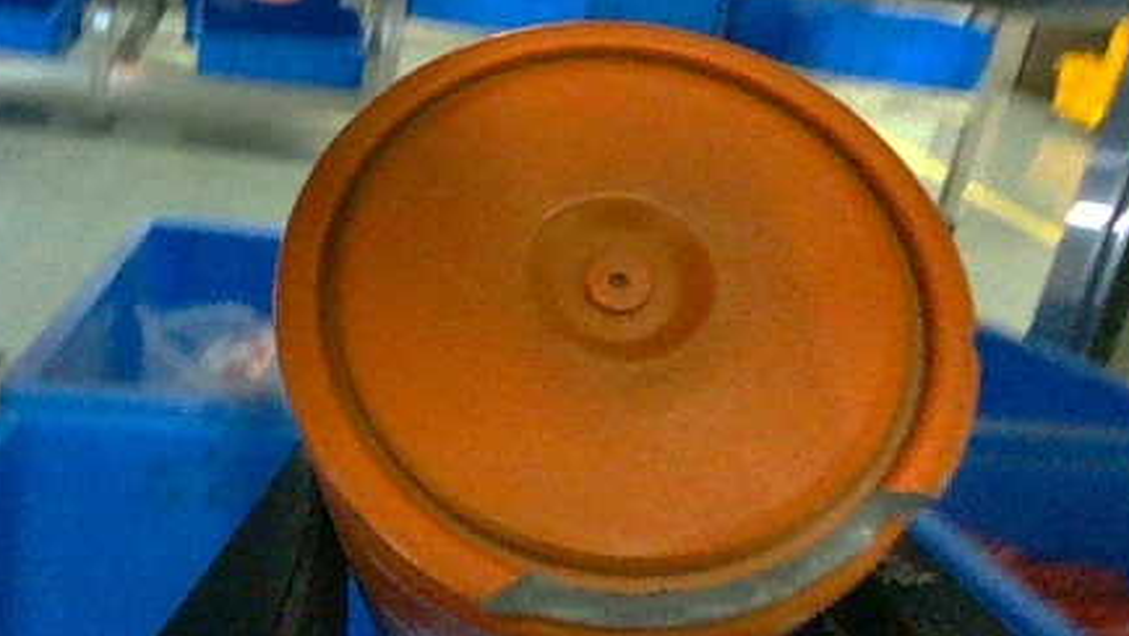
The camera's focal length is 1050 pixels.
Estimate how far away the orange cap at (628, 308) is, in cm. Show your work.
True size ≈ 4.3 cm
Edges: (279, 326), (969, 292)
Size in the image = √((969 − 279)² + (326 − 292)²) = 691 px
Distance = focal length × true size ÷ size in the image = 1050 × 4.3 ÷ 691 = 6.5 cm
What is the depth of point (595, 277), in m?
0.066
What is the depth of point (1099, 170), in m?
0.942
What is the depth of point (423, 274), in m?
0.067
